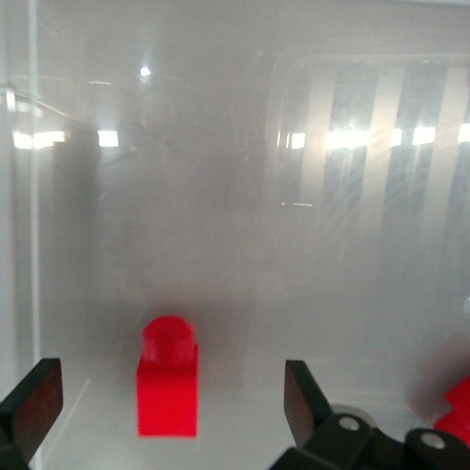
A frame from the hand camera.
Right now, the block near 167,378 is 2.3 cm from the gripper tips.
